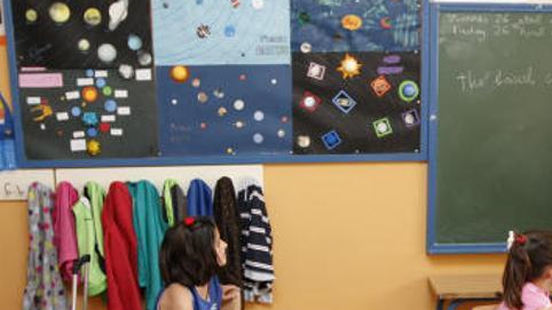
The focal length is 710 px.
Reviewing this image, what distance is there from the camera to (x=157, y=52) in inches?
155

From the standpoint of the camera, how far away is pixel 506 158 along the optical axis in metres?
3.92

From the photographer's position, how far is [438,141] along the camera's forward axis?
392 cm

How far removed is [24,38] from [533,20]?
2.73 m

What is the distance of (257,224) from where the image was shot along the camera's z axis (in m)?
3.88

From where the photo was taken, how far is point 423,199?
3.99m

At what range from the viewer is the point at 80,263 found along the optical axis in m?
3.56

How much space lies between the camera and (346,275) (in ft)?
13.4

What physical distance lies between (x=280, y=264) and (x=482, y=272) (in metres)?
1.20

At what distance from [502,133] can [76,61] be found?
7.74 feet

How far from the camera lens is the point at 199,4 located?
390cm

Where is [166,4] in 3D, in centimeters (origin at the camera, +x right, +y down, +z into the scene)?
(-57, -80, 391)

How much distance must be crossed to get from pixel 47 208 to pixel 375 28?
203cm

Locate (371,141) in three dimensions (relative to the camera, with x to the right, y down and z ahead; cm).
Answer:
(54, -8, 394)

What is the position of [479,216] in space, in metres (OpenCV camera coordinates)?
(1.17, 0.35, 3.96)

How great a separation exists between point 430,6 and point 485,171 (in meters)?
0.97

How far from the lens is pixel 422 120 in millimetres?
3905

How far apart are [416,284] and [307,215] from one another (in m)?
0.76
